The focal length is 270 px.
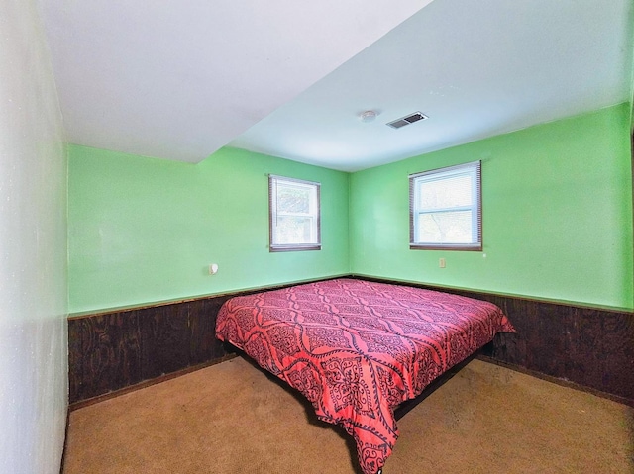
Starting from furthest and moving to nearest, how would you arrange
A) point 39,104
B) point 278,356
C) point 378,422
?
point 278,356 > point 378,422 > point 39,104

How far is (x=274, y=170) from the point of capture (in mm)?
3529

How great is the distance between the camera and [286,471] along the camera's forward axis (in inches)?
59.6

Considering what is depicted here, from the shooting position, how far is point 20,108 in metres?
0.77

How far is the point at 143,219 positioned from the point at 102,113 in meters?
1.11

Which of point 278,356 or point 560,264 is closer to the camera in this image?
point 278,356

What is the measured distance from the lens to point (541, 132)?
259cm

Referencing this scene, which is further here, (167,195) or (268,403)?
(167,195)

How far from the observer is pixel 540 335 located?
2.46m

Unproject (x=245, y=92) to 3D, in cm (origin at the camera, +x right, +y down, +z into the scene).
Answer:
(-40, -80, 152)

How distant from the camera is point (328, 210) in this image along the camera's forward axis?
4.13 metres

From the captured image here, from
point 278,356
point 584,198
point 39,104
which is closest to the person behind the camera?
point 39,104

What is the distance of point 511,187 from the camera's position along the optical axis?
2.76 meters

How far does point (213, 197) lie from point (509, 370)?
135 inches

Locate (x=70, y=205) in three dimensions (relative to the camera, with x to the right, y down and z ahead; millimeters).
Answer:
(-2000, -258, 2223)

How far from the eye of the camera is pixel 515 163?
2.74 m

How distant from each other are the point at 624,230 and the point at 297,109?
2786 mm

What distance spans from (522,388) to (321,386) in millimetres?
1850

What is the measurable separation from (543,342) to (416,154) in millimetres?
2383

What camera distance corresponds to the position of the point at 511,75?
5.91 ft

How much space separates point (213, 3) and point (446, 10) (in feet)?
3.44

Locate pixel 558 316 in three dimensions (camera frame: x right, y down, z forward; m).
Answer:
(2.09, 0.69, 2.37)
